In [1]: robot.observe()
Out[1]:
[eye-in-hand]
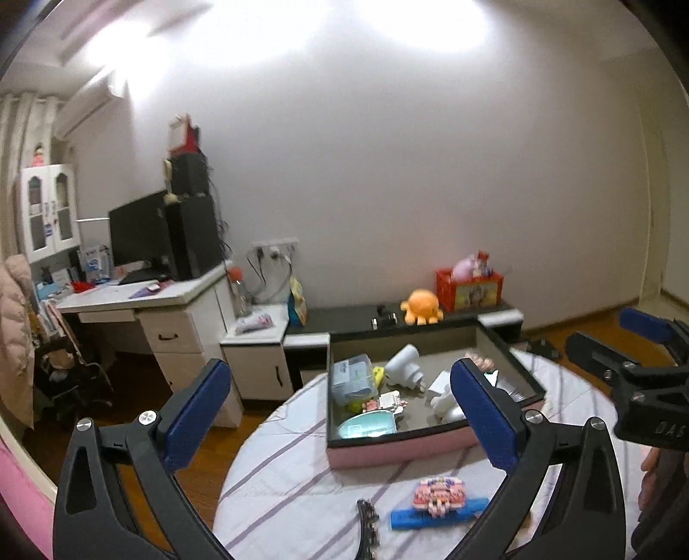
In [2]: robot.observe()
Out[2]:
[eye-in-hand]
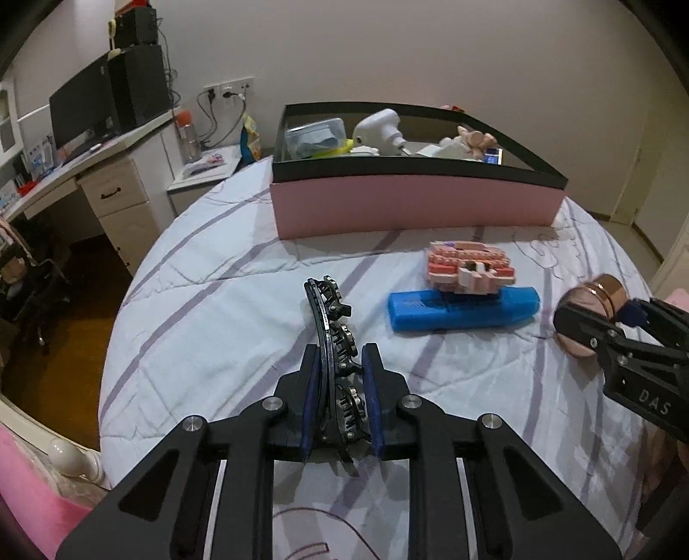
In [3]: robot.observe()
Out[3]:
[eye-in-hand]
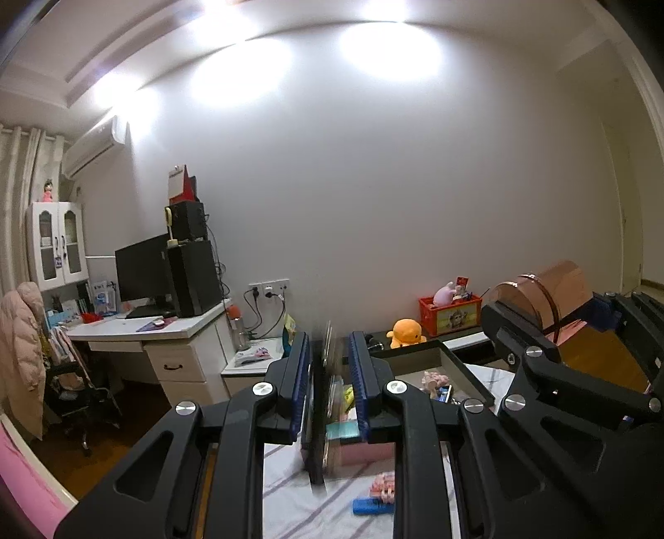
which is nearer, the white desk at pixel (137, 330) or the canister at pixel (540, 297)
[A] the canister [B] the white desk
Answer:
[A]
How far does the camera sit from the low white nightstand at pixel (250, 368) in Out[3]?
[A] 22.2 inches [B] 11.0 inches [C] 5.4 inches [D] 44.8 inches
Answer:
[D]
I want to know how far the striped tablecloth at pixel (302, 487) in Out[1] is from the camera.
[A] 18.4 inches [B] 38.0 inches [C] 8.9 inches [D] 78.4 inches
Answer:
[C]
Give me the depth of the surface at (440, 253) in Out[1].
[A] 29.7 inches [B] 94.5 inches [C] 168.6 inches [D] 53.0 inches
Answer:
[D]
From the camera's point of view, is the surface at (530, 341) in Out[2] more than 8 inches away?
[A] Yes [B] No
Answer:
[B]
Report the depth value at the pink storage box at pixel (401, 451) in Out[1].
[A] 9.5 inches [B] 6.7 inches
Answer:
[A]
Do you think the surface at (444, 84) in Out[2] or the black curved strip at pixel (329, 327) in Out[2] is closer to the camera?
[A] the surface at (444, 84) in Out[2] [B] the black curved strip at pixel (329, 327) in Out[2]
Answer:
[B]
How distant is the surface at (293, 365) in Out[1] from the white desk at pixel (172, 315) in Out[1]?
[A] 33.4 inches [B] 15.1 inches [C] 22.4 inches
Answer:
[C]
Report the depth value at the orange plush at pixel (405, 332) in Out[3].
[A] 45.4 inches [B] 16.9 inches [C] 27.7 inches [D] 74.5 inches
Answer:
[A]
